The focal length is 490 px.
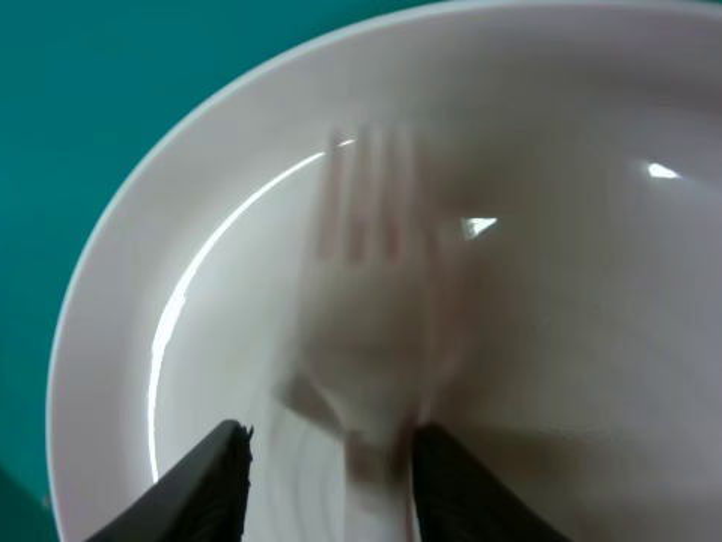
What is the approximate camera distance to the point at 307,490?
0.105 m

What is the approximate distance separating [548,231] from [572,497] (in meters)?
0.047

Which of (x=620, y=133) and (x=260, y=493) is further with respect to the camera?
(x=260, y=493)

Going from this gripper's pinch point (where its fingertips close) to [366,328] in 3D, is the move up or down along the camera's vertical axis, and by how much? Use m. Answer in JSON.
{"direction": "up", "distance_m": 0.023}

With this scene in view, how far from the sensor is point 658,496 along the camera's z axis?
0.086 meters

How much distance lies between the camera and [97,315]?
10.2 centimetres

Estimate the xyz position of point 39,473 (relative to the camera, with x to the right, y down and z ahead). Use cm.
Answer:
(-10.1, 6.4, 14.6)

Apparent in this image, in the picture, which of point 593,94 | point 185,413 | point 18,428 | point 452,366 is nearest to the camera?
point 593,94

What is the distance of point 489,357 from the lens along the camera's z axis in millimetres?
89

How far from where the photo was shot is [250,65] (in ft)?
0.332

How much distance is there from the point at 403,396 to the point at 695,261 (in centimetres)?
5.3

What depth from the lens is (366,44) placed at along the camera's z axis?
6.9 cm

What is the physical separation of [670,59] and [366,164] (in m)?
0.046

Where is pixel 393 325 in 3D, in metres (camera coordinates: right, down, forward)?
(0.006, 0.010, 0.093)

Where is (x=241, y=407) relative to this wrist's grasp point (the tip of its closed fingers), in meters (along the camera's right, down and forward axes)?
(-0.020, -0.004, 0.012)

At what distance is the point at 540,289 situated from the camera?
84 millimetres

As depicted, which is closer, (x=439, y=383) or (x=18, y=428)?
(x=439, y=383)

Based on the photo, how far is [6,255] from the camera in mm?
134

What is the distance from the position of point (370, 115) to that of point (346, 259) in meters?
0.027

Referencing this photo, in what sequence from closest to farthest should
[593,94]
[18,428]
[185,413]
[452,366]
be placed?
1. [593,94]
2. [452,366]
3. [185,413]
4. [18,428]

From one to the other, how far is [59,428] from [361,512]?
72 millimetres

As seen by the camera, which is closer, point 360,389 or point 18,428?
point 360,389

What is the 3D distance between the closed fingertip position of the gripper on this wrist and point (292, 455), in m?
0.014

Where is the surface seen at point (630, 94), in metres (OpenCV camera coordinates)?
(0.038, -0.025, 0.071)

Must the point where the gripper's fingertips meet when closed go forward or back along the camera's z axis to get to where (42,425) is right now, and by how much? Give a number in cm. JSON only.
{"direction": "forward", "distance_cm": 4.6}

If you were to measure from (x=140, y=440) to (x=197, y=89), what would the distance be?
84mm

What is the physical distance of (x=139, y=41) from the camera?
0.109 metres
